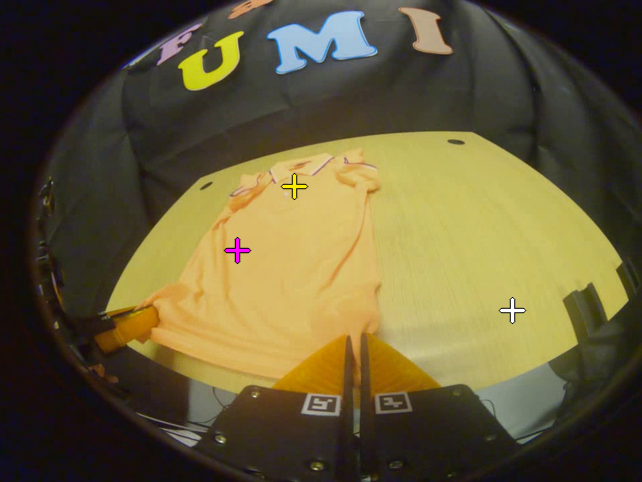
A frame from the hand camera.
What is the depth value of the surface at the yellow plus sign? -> 45.3 centimetres
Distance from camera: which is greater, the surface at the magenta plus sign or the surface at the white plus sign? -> the surface at the magenta plus sign
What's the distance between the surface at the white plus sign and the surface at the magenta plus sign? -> 39.7 centimetres
